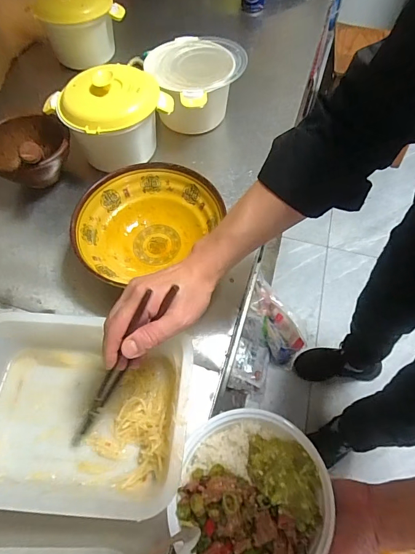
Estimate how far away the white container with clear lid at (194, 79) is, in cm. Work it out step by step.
Edges: (142, 67), (246, 67)
Real size ≈ 21.0 cm
Size in the image = 246 − 142 = 104 px
Focal length ≈ 380 px
Depth = focal length × real size ÷ size in the image = 380 × 21.0 ÷ 104 = 76.7 cm
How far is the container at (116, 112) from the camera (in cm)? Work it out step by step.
Edges: (75, 75), (150, 160)
Real size ≈ 20.7 cm
Size in the image = √((150 − 75)² + (160 − 75)²) = 113 px
Depth = focal length × real size ÷ size in the image = 380 × 20.7 ÷ 113 = 69.6 cm
